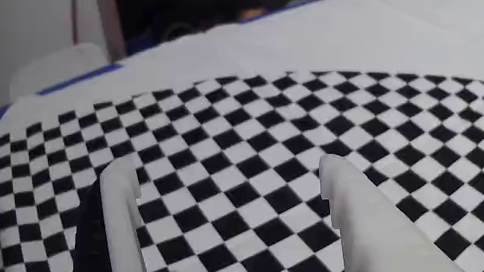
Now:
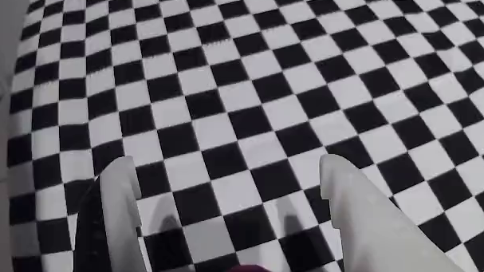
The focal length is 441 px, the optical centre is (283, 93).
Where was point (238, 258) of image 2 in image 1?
out of view
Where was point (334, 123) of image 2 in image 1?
[243, 241]
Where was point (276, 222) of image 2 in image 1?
out of view
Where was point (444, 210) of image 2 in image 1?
out of view
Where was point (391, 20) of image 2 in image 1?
[289, 140]
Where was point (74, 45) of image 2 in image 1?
[24, 195]
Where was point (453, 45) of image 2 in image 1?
[350, 151]
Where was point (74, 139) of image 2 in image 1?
out of view
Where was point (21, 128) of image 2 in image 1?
out of view
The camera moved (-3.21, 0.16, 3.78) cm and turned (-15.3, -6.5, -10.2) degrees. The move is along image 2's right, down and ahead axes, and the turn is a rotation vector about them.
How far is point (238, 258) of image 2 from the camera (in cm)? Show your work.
Match in image 1: out of view, so can't triangulate
Depth by eye ~ 18.6 cm
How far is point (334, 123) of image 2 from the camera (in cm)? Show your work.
Match in image 1: (243, 241)
Lens distortion: too large to triangulate
Depth by eye ~ 24.1 cm
